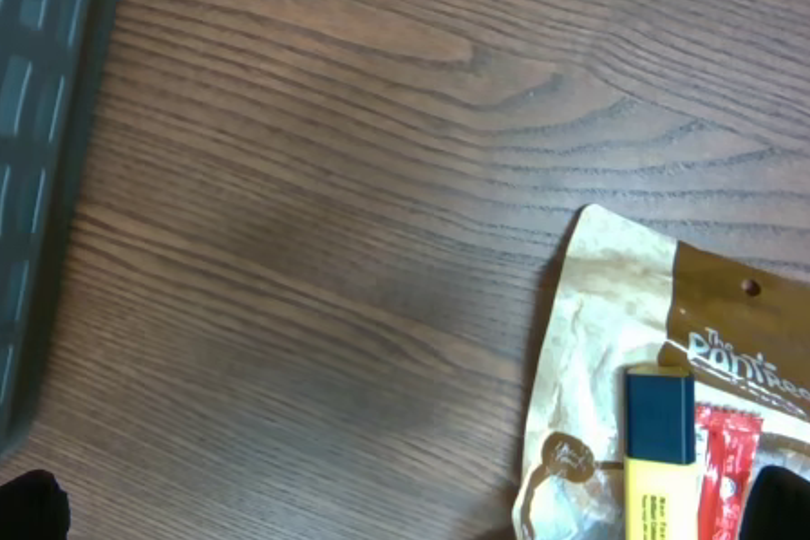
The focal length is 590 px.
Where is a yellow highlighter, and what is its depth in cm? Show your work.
Pixel: (662, 472)
Opposite edges: (626, 493), (698, 493)
Apparent span = 698 − 626 = 72 px
True span ≈ 2.6 cm
Distance = focal length × true span ÷ apparent span = 590 × 2.6 ÷ 72 = 21.3 cm
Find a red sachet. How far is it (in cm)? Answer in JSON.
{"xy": [727, 430], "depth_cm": 22.5}
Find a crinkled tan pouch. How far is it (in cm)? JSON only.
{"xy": [796, 360], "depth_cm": 23.3}
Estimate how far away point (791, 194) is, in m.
0.246
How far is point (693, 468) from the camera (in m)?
0.219
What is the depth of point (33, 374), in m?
0.276
